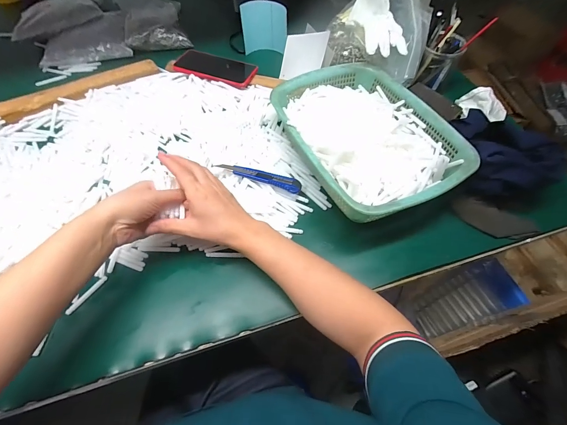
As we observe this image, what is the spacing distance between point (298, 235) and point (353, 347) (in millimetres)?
168

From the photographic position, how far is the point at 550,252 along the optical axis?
111.8 centimetres

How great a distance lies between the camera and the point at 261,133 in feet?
1.723

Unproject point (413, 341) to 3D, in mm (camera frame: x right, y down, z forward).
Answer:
(130, 129, 290)

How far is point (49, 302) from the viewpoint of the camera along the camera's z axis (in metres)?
0.277

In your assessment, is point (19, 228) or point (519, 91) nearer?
point (19, 228)

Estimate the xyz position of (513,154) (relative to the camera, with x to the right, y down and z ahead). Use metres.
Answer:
(0.309, -0.078, 0.390)

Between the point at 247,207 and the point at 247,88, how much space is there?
0.919 feet

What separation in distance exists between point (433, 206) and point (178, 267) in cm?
38.9

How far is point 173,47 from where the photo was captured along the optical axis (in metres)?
0.661

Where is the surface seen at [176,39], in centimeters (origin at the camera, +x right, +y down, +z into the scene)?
(-24.2, -38.8, 65.4)

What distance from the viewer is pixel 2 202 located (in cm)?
43.4

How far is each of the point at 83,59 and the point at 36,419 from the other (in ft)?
3.436

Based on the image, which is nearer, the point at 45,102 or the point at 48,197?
the point at 48,197

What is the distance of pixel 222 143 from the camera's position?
51.3 centimetres

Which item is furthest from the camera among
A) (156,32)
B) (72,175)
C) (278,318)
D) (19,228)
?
(156,32)

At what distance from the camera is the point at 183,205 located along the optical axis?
1.252ft

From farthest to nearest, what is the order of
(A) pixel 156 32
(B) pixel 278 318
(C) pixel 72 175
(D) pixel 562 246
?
(D) pixel 562 246, (A) pixel 156 32, (C) pixel 72 175, (B) pixel 278 318

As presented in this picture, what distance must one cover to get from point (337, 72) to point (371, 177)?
0.226 meters

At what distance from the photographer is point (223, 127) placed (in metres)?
0.534

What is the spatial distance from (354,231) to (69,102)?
58.0cm

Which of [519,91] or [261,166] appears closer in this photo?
[261,166]

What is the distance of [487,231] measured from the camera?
1.418 feet
